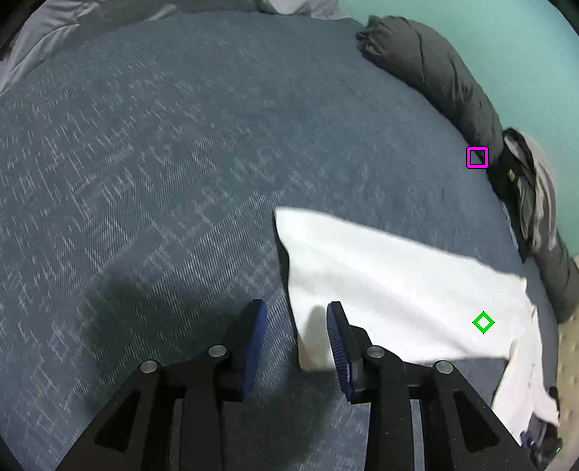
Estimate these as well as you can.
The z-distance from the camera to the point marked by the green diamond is 228 millimetres.
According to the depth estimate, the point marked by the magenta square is 599 millimetres from the camera.
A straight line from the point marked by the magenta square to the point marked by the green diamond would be 674 millimetres long.
